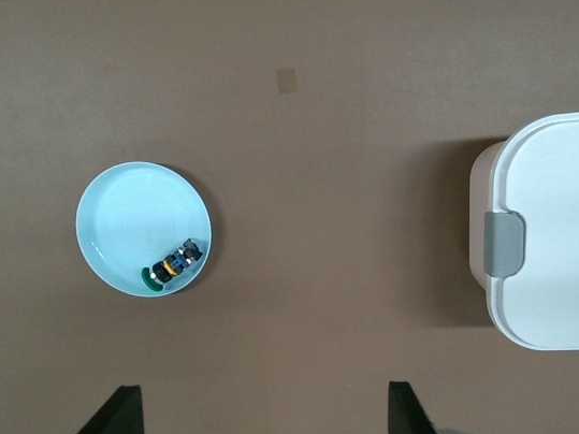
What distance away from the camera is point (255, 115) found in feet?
1.779

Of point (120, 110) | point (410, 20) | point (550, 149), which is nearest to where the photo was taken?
point (550, 149)

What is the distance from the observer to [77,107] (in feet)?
1.819

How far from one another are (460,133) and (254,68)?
275mm

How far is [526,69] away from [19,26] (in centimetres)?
64.1

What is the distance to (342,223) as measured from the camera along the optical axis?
558 mm

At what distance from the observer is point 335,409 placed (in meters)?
0.601

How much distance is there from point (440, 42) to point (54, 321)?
653mm

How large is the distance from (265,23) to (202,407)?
0.543 meters

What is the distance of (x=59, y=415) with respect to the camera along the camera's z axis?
2.062 ft

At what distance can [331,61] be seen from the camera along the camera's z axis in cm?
52.7

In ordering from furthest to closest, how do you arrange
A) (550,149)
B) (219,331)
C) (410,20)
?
(219,331), (410,20), (550,149)

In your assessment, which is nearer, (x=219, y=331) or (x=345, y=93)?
(x=345, y=93)

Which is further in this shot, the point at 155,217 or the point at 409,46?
the point at 155,217

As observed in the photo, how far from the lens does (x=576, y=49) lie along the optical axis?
0.508 metres

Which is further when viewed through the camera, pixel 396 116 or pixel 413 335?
pixel 413 335

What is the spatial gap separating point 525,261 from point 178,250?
0.404 meters

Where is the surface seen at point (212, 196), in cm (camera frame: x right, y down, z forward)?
(-10.4, -2.8, 56.2)

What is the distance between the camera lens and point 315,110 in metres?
0.537

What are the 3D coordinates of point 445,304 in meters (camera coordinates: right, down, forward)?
(0.215, 0.121, 0.567)

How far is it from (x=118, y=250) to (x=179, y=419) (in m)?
0.272

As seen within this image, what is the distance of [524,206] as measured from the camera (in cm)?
39.2

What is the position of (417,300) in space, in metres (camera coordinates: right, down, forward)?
(0.177, 0.115, 0.568)
